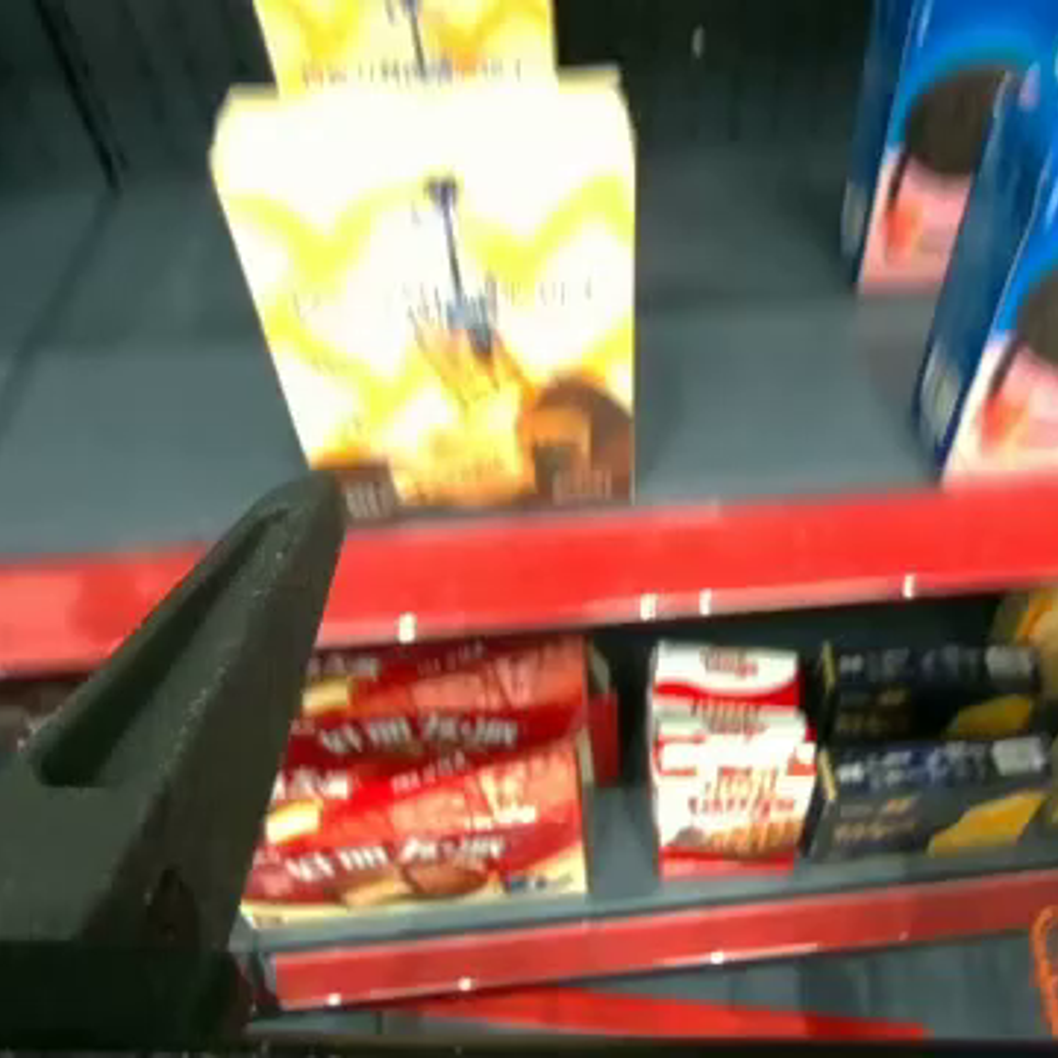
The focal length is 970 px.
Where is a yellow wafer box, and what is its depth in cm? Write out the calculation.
Pixel: (427, 204)
Edge pixels: (257, 307), (633, 291)
Size in the image = √((633 - 257)² + (307 - 291)²) = 376 px
True size ≈ 10.9 cm
Distance = focal length · true size / size in the image = 970 · 10.9 / 376 = 28.1 cm
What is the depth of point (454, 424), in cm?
32.1
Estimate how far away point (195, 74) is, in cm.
49.6
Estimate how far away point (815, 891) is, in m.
0.688
